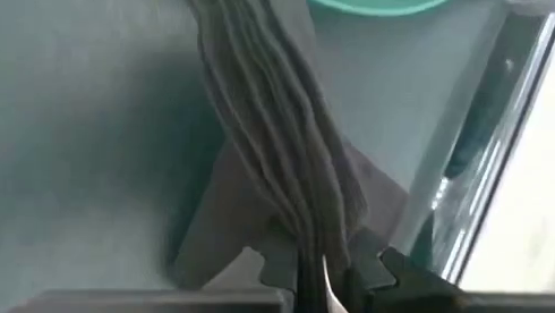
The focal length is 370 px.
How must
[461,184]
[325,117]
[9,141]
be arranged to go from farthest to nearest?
[461,184]
[9,141]
[325,117]

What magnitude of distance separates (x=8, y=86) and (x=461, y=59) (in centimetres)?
26.6

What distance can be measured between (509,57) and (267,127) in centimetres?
26.2

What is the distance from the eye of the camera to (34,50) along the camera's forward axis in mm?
134

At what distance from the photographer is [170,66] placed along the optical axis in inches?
6.28

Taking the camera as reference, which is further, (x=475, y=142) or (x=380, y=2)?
(x=475, y=142)

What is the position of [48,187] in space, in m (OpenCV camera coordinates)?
(-0.089, 0.012, 0.139)

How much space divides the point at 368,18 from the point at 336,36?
0.03 meters

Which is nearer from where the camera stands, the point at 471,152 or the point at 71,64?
the point at 71,64

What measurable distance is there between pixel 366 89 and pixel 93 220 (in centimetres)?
16.4

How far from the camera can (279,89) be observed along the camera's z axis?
0.09 metres

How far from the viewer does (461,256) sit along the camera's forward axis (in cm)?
24.9

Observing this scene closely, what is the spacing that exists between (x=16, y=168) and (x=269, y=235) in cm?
10.9

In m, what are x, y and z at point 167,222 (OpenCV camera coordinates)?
(-0.050, 0.030, 0.163)

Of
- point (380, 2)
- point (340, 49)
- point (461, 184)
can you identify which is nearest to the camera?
point (380, 2)

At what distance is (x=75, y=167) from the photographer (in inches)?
5.64

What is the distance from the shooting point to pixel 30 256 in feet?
0.45

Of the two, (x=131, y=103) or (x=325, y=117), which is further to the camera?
(x=131, y=103)

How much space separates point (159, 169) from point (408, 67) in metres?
0.17

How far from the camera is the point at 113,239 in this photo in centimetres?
15.2

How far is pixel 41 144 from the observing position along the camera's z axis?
0.14 meters

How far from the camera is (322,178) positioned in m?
0.09

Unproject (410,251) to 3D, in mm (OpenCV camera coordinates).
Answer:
(93, 66, 255)
